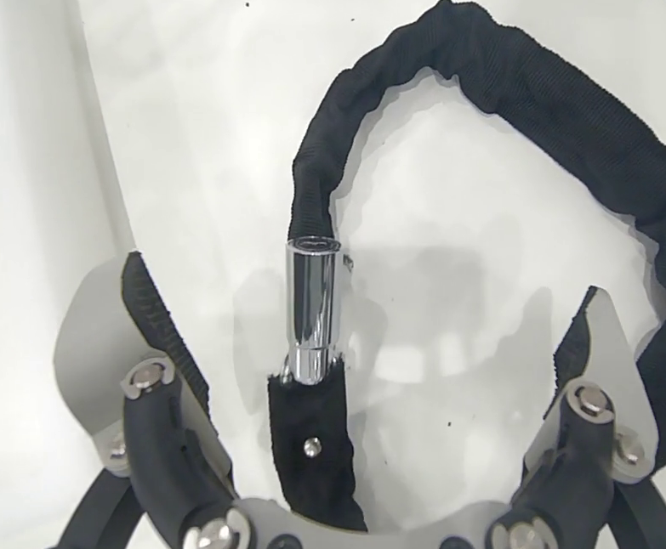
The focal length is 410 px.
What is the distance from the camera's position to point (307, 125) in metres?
0.187

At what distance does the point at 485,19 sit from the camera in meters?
0.154

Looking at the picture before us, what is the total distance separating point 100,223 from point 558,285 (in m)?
0.195

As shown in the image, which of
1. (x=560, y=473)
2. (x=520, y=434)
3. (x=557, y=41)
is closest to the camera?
(x=560, y=473)

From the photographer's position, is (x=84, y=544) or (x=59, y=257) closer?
(x=84, y=544)

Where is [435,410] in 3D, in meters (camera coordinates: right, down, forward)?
(0.041, 0.054, 0.158)

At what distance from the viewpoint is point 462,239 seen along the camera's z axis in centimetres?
16.6

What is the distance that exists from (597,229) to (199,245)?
0.171 m

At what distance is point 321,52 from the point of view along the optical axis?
192 millimetres

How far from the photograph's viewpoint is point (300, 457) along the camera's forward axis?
146mm

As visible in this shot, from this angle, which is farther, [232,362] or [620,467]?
[232,362]

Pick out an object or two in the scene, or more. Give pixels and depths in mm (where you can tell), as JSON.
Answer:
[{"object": "chrome cylinder", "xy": [312, 314], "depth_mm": 130}, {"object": "black fabric-sleeved chain", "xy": [533, 102]}]

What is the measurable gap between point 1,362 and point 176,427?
4.38 inches

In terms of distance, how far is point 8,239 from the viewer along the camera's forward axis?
0.159m

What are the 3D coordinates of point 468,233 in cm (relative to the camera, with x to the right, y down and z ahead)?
(5.7, -1.7, 16.6)

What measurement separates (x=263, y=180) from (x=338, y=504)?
135 millimetres

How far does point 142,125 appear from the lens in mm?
203

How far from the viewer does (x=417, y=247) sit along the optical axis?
0.555ft
